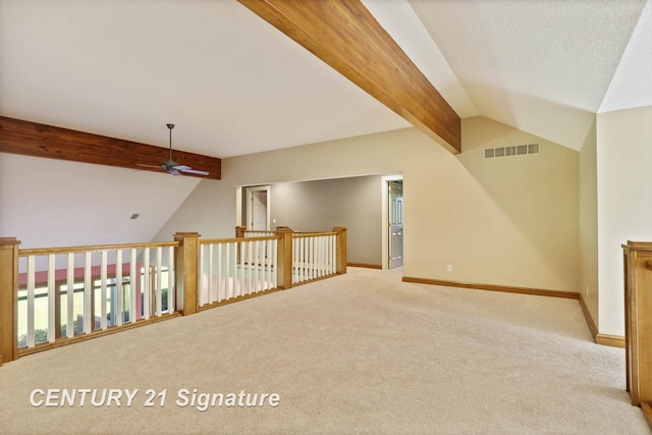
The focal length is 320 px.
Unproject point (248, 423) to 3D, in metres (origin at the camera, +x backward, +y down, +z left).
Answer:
(-1.65, 1.06, 0.40)

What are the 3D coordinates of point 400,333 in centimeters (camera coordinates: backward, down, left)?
(-293, 106, -69)

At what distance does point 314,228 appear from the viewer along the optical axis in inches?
322

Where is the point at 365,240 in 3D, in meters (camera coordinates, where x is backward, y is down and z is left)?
(-7.46, 0.55, -0.91)

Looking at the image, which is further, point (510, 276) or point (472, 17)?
point (510, 276)

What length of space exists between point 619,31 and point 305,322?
3.14 metres

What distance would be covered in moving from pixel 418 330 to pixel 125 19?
354 cm

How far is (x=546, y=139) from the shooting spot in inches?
168

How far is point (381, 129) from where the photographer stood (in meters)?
5.55

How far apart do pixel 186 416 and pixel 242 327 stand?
140 cm

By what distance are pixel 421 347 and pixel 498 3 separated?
96.4 inches

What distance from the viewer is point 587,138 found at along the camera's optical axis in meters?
3.29

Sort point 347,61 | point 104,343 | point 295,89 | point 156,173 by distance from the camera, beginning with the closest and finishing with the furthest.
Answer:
1. point 347,61
2. point 104,343
3. point 295,89
4. point 156,173

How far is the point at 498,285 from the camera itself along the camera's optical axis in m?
4.66

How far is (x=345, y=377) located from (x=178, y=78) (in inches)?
132

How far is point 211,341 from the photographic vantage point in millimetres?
2734

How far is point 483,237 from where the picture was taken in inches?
189

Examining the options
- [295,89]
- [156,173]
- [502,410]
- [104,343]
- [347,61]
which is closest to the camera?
[502,410]

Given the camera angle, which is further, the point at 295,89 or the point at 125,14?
the point at 295,89

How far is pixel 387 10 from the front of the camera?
2340mm

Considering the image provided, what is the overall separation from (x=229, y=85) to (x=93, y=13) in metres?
1.42

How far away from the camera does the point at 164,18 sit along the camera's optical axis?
2406 mm

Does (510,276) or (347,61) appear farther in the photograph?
(510,276)
